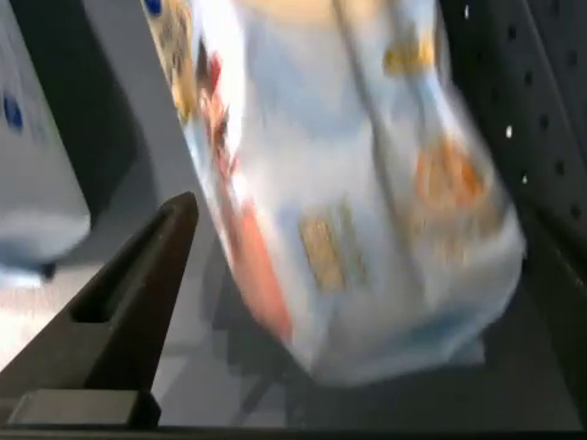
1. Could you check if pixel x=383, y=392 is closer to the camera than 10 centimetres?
No.
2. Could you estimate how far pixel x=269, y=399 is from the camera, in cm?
18.4 centimetres.
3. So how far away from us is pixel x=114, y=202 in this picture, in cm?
17.4 centimetres.
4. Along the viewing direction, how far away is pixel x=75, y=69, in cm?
17.5 centimetres.
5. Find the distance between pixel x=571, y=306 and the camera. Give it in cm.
8.9 centimetres.
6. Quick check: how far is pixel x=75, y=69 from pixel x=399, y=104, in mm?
139 millimetres.
